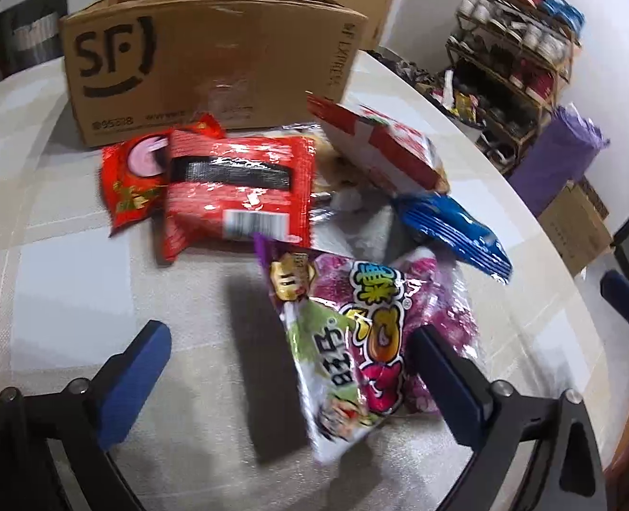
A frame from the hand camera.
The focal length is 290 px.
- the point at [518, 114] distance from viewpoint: 1.184 metres
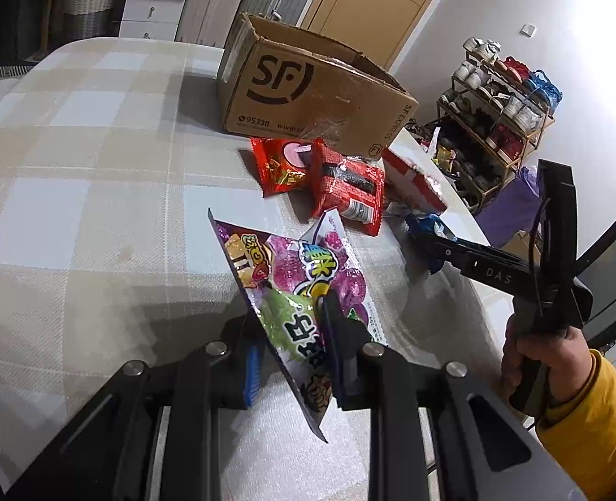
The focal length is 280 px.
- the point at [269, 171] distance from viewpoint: 0.223 metres
